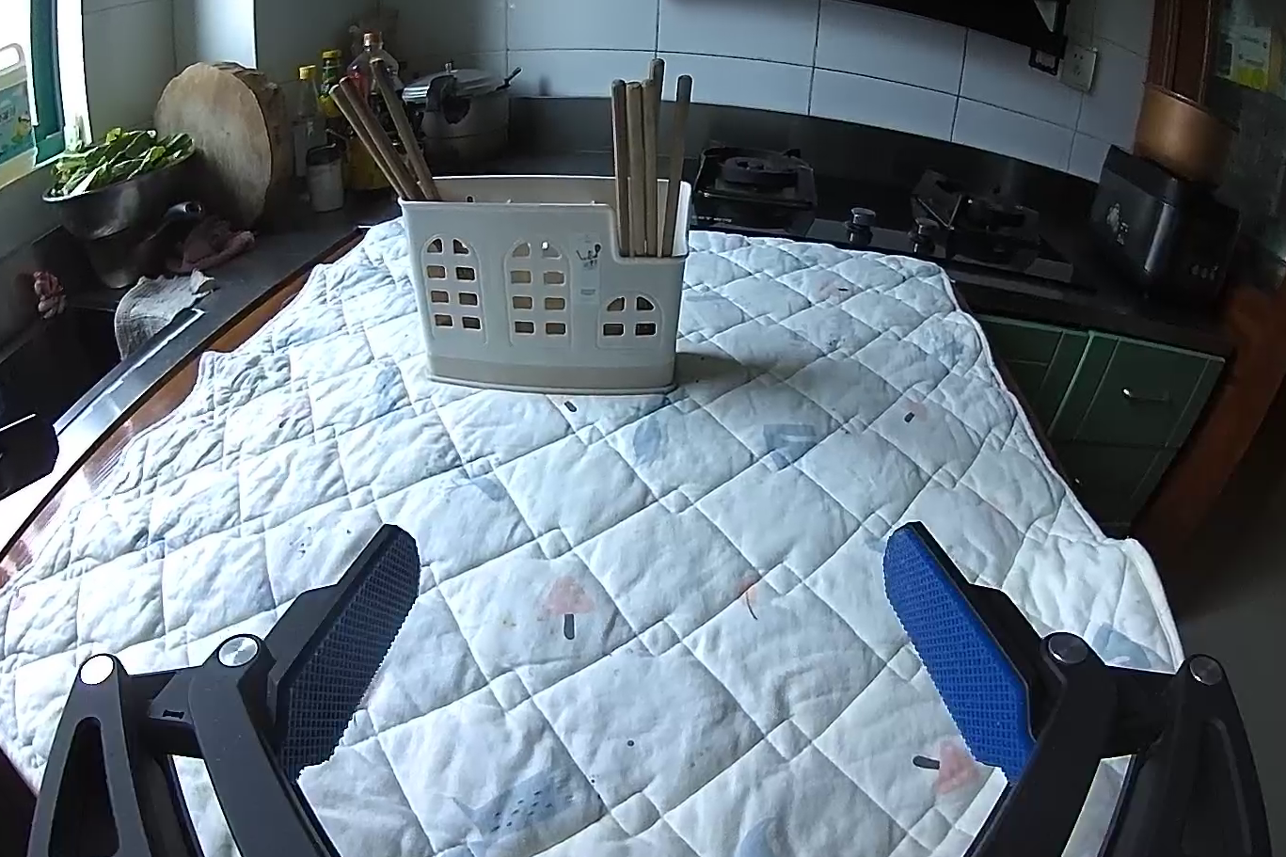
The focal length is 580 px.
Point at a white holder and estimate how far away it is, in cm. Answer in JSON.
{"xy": [526, 290], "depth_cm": 37.3}
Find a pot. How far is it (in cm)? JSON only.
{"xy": [458, 106], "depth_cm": 92.8}
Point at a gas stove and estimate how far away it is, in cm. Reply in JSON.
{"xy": [745, 192], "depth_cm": 90.1}
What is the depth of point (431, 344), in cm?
40.7
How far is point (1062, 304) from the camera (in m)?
0.696
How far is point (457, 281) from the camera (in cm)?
37.5
